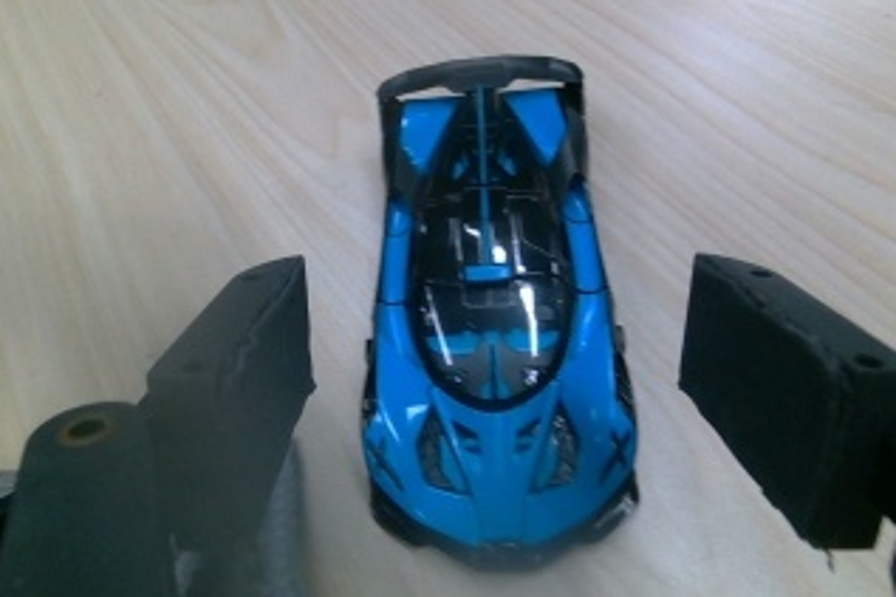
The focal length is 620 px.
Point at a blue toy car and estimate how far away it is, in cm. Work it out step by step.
Location: (498, 400)
Opposite edges: (375, 316), (612, 307)
Span in pixels = √((612 − 375)² + (316 − 307)²) = 237 px
Physical span ≈ 6.3 cm
Depth = focal length × physical span / span in pixels = 620 × 6.3 / 237 = 16.5 cm
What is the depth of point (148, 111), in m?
0.266
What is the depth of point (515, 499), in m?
0.140
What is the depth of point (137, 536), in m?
0.051
